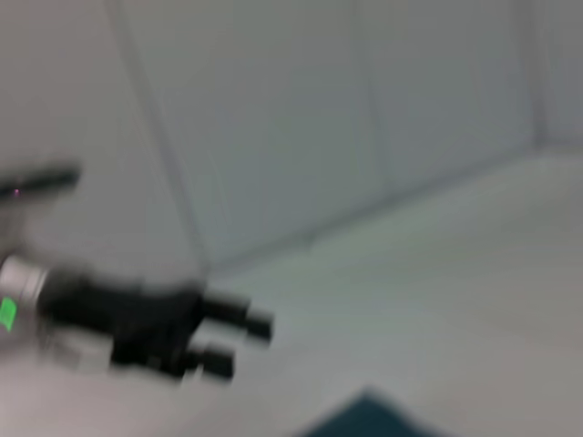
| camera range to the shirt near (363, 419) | 50 cm. |
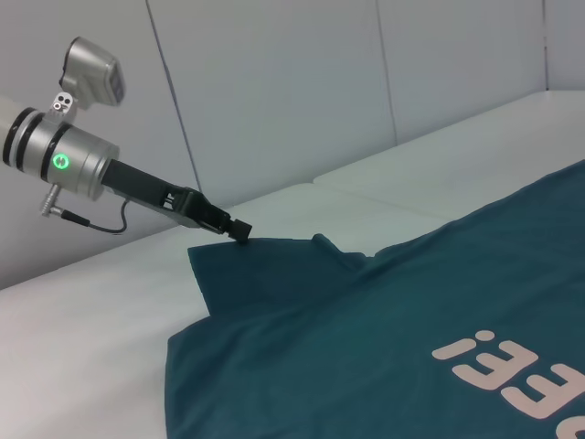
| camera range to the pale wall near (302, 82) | 93 cm. |
